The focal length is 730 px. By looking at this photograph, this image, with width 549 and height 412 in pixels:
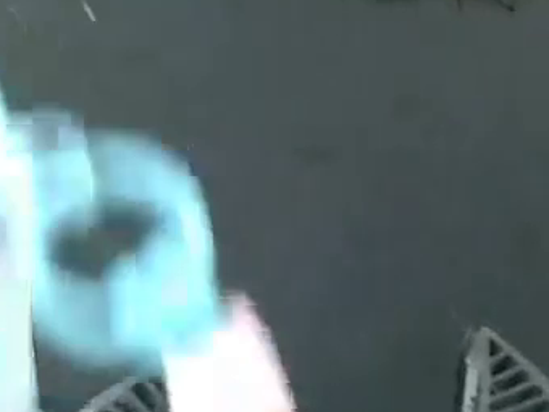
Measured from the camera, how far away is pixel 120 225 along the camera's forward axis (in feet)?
1.056

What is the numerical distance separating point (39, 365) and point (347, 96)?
185mm

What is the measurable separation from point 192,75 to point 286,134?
0.207ft

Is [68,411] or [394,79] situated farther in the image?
[394,79]

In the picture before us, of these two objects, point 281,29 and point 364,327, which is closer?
point 364,327

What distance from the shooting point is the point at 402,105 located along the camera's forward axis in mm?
348

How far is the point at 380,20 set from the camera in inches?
15.07

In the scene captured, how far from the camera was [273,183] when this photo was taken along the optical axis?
32.7cm

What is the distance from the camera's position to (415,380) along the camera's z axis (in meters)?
0.270

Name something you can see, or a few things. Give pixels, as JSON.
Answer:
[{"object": "blue ring", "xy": [113, 246]}]

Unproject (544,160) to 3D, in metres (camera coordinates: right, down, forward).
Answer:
(0.120, -0.020, 0.323)

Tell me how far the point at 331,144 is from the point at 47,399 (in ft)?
0.534

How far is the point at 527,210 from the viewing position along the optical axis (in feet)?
1.013

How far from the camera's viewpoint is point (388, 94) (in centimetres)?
35.2

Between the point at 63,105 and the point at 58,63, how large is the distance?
0.030 m

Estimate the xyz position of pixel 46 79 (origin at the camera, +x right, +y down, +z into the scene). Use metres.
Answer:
(-0.116, -0.064, 0.374)

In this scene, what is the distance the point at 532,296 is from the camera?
11.26 inches
